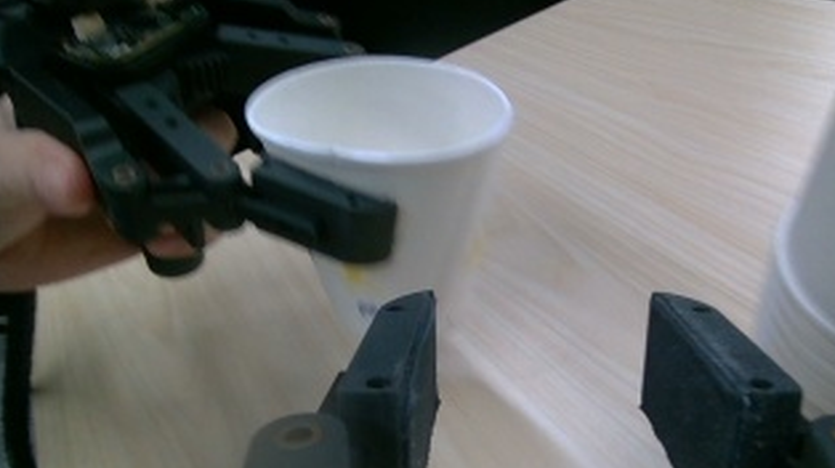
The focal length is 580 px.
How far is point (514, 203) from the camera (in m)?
0.337
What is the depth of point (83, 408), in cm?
28.4
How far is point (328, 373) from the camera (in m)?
0.272
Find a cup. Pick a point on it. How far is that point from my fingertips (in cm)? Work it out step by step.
Where the fingertips would meet: pixel (536, 336), depth ~ 11.2 cm
Cup: pixel (392, 123), depth ~ 20.0 cm
Forward = object depth - fingertip depth = 20.0 - 11.2 = 8.8 cm
Right of the fingertips ~ -4.3 cm
Down from the fingertips ~ -6.8 cm
Straight-line distance = sqrt(forward**2 + right**2 + down**2) = sqrt(8.8**2 + (-4.3)**2 + (-6.8)**2) = 11.9 cm
